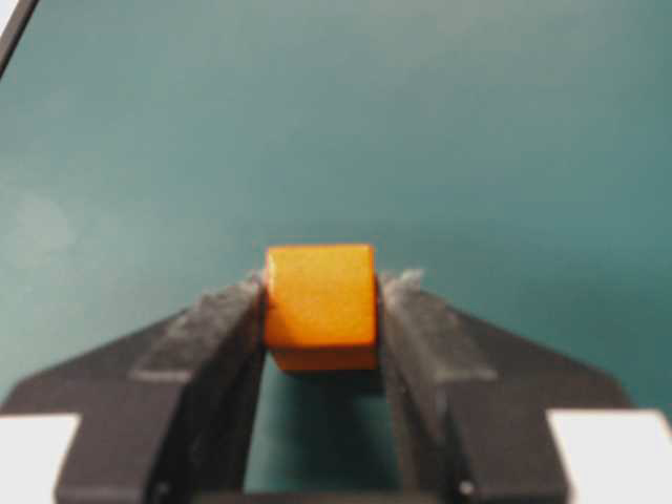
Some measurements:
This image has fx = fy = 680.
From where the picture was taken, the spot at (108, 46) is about 23 cm away.
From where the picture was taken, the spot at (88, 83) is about 22 cm away.
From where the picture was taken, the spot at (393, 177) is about 20 cm away.
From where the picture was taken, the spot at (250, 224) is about 20 cm away.
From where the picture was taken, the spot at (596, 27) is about 21 cm away.
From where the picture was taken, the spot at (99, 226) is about 20 cm away.
